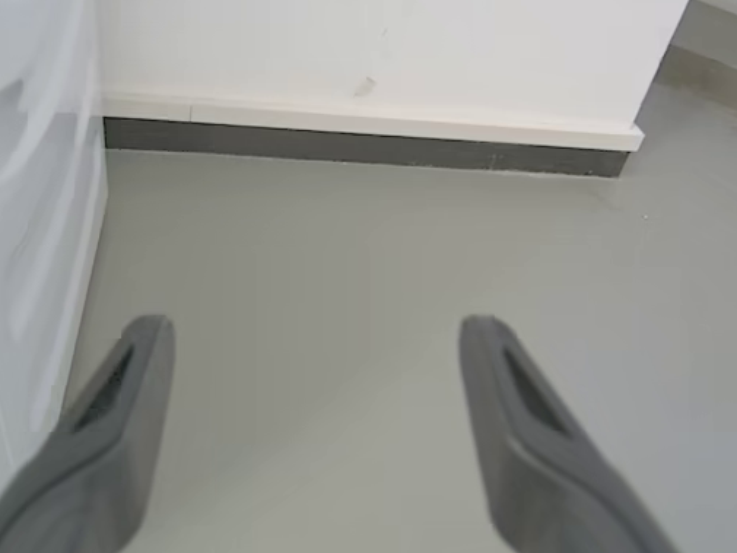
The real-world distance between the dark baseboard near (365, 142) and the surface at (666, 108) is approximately 58 cm.
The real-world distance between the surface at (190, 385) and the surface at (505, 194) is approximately 51 cm.
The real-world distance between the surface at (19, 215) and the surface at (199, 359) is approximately 27 cm.
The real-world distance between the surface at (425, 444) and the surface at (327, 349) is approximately 13 cm.
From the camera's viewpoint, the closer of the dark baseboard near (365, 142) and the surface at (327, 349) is the surface at (327, 349).
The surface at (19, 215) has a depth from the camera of 43 cm.
